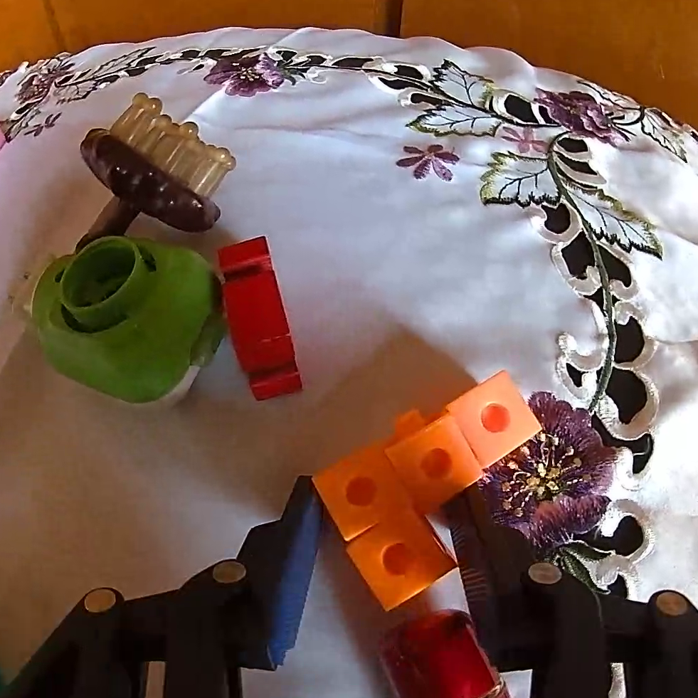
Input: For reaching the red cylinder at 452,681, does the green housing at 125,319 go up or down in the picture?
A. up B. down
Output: B
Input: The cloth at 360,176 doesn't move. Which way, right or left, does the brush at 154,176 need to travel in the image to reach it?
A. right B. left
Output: A
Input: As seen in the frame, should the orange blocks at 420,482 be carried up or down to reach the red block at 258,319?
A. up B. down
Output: A
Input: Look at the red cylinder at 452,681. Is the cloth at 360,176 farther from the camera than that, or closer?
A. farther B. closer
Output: A
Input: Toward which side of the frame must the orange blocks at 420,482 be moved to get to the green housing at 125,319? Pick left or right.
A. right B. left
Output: B
